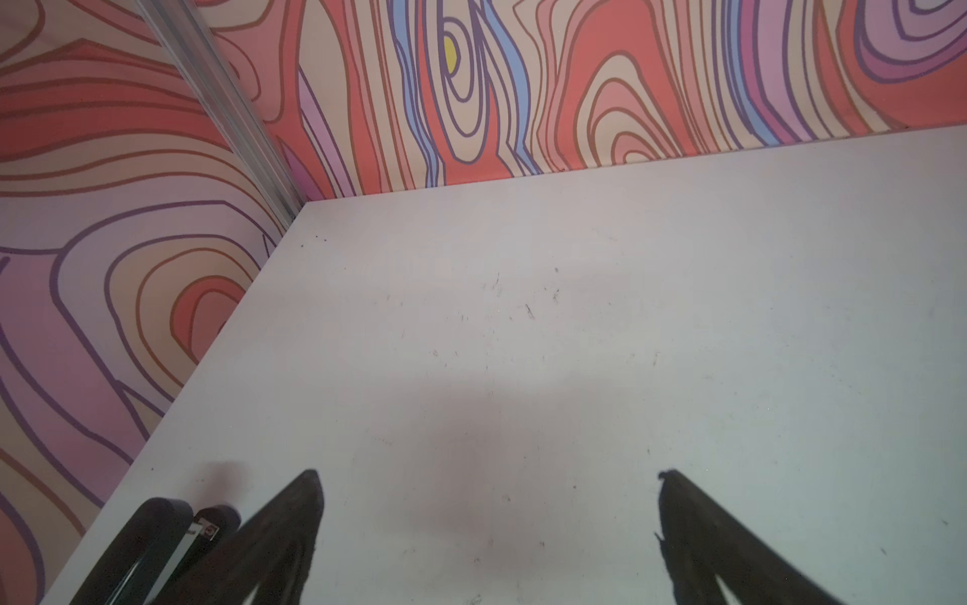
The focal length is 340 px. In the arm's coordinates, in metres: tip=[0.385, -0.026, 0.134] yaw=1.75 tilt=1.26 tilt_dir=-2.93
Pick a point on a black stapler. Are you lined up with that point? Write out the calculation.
Black stapler: pixel (157, 545)
Where the gripper would land if lowered straight down: (514, 572)
Error right in the picture ≈ -0.188 m
Error up in the picture ≈ 0.011 m
Picture right, in the arm's axes = (cos(yaw), sin(yaw)) = (cos(1.75), sin(1.75)) = (-0.178, 0.984)
Picture up, in the arm's axes = (-sin(yaw), cos(yaw)) = (-0.984, -0.178)
Move = error right × picture right + error up × picture up = -0.188 × (-0.178, 0.984) + 0.011 × (-0.984, -0.178) = (0.023, -0.187) m
Goal = tip + move = (0.385, -0.026) + (0.023, -0.187) = (0.408, -0.213) m
Distance to move = √(0.023² + (-0.187)²) = 0.188 m
Lined up (within 0.02 m)? 0.188 ≥ 0.02, so no
